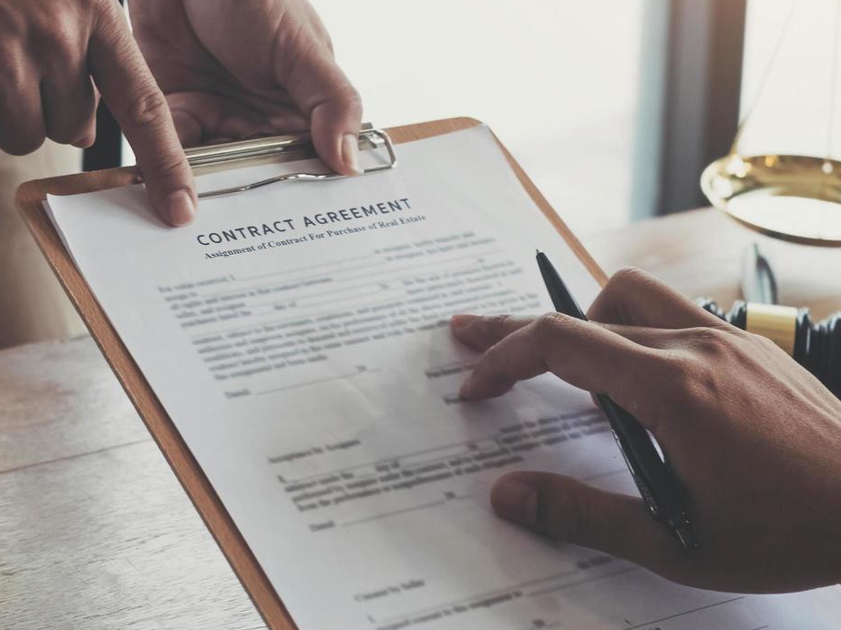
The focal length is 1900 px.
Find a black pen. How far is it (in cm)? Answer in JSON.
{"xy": [631, 436], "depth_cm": 68.8}
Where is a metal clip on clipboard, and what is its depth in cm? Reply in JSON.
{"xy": [280, 156], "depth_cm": 84.2}
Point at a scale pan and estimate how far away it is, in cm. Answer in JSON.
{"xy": [810, 198], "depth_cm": 110.3}
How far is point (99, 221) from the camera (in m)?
0.779
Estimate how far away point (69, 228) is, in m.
0.771
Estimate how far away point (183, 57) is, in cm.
98.2
